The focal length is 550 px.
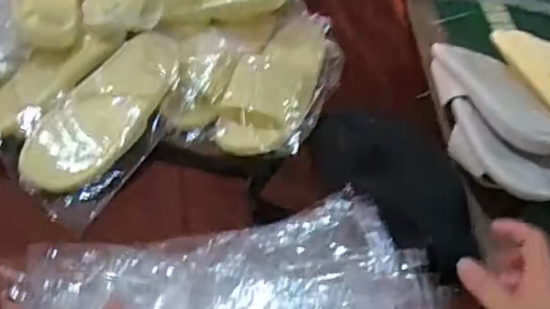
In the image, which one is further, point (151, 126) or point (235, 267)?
point (151, 126)

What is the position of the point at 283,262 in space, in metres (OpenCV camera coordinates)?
(0.009, 0.119, 0.606)

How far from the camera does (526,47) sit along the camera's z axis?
72.0 cm

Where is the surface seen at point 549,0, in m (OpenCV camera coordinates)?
(0.473, -0.266, 0.946)

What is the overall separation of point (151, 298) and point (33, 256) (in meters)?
0.124

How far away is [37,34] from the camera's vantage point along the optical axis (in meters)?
0.717

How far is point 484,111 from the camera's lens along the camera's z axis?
66.2 centimetres

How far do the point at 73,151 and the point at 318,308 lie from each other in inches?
13.92

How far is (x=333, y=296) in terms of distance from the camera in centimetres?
58.3

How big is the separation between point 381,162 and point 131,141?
31.4 cm

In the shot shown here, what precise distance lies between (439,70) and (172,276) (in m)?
0.453

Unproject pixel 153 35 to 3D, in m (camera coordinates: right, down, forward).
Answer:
(-0.167, -0.164, 0.755)

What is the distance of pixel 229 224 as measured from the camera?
2.254 feet

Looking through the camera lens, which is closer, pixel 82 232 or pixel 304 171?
pixel 82 232

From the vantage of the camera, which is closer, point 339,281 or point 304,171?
point 339,281

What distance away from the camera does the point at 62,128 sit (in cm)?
68.7

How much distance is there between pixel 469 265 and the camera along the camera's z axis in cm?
48.7

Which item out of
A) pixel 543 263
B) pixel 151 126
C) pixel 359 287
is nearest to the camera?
pixel 543 263

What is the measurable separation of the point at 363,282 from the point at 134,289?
0.785ft

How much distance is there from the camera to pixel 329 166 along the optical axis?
689 millimetres

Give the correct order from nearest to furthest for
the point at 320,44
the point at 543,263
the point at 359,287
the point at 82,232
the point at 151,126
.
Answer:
1. the point at 543,263
2. the point at 359,287
3. the point at 82,232
4. the point at 151,126
5. the point at 320,44

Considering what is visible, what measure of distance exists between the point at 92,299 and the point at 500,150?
0.467m

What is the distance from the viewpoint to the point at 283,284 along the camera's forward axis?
59.5cm
